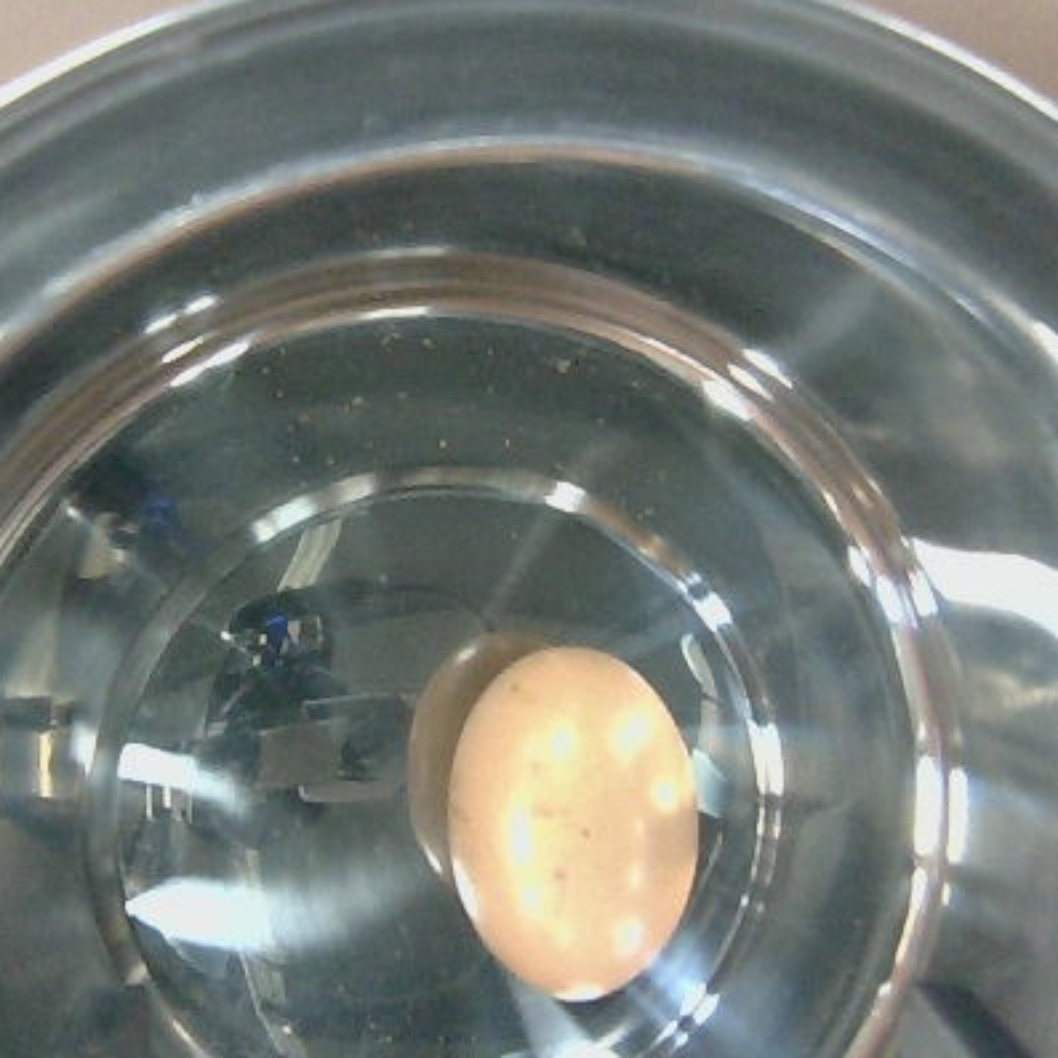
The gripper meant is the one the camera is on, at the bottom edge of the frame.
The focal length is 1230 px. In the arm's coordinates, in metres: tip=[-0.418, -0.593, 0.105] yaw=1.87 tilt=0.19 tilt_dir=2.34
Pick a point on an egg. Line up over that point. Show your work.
Egg: at (571, 819)
Where the gripper would land: (417, 860)
Offset right in the picture ≈ 0.021 m
Offset up in the picture ≈ 0.016 m
Picture right, in the arm's axes = (cos(yaw), sin(yaw)) = (cos(1.87), sin(1.87)) = (-0.295, 0.956)
Picture up, in the arm's axes = (-sin(yaw), cos(yaw)) = (-0.956, -0.295)
Move = offset right × picture right + offset up × picture up = 0.021 × (-0.295, 0.956) + 0.016 × (-0.956, -0.295) = (-0.021, 0.015) m
Target = tip + move = (-0.418, -0.593) + (-0.021, 0.015) = (-0.439, -0.578) m
Distance to move = √((-0.021)² + 0.015²) = 0.026 m
Already lined up (within 0.02 m)? 0.026 ≥ 0.02, so no
